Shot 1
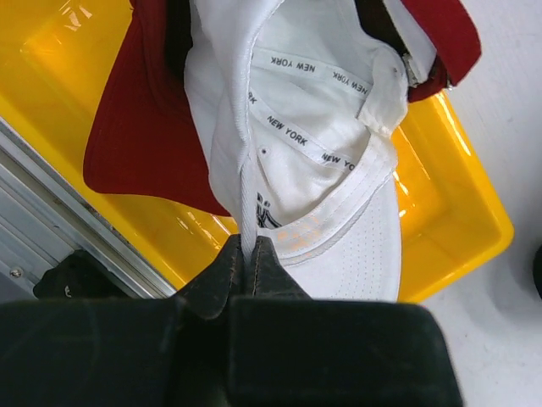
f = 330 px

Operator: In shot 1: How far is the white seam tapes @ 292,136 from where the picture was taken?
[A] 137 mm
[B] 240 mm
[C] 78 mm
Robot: B
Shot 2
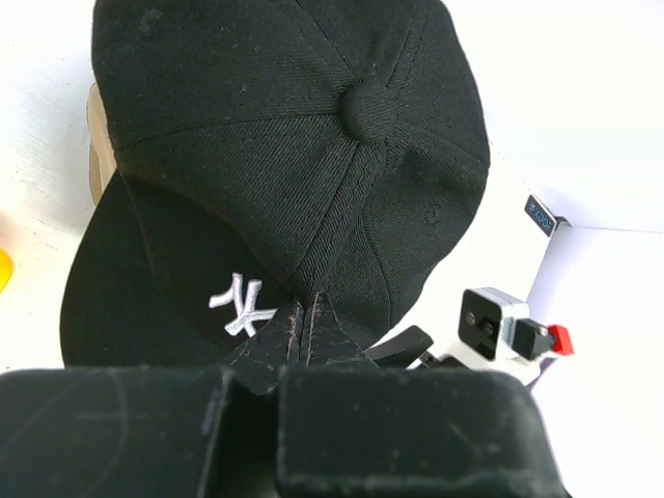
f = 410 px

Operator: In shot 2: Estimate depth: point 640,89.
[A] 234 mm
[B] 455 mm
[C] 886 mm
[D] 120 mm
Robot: B
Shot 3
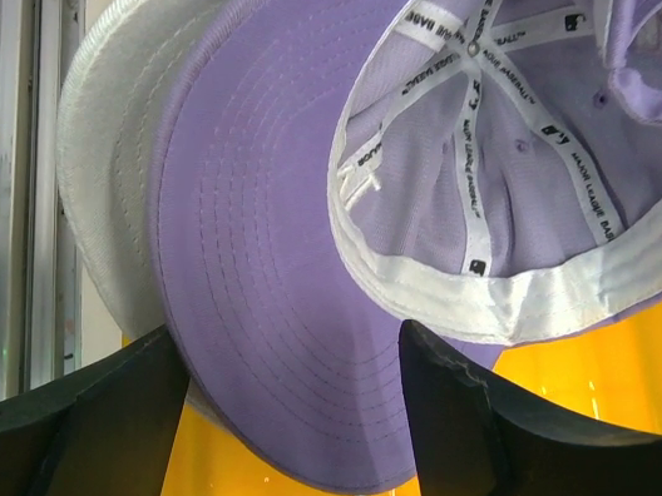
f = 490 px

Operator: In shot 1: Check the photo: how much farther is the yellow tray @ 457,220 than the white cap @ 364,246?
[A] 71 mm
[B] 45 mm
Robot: A
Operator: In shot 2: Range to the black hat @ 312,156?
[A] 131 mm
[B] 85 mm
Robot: A
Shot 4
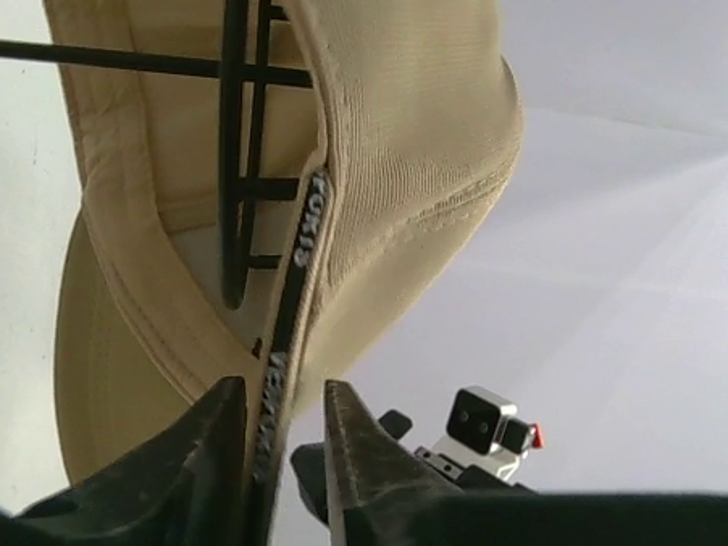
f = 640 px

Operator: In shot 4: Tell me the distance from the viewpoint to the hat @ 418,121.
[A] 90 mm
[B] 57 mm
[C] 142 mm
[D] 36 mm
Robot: C
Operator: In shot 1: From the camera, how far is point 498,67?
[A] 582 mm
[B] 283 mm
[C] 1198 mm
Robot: B
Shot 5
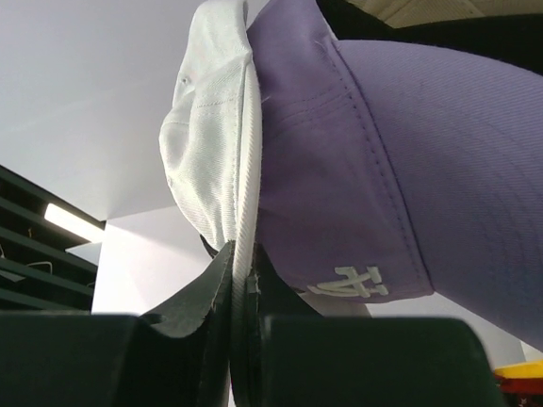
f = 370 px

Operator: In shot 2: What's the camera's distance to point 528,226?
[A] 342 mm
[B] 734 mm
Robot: B
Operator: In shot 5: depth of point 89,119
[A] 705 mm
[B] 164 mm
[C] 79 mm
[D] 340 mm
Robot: A
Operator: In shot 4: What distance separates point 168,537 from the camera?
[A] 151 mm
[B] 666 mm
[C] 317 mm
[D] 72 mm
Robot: D
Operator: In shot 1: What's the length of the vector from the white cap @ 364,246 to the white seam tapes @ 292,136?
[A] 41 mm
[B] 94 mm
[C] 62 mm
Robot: B
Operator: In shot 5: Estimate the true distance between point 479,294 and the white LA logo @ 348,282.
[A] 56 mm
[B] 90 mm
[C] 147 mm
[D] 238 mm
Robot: A
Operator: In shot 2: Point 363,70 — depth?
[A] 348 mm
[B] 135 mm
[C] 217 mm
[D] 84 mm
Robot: B
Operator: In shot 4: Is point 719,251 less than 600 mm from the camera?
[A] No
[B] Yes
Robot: A
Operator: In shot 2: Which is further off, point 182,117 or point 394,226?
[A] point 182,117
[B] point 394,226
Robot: B
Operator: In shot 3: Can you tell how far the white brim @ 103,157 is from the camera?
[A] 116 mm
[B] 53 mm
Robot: A
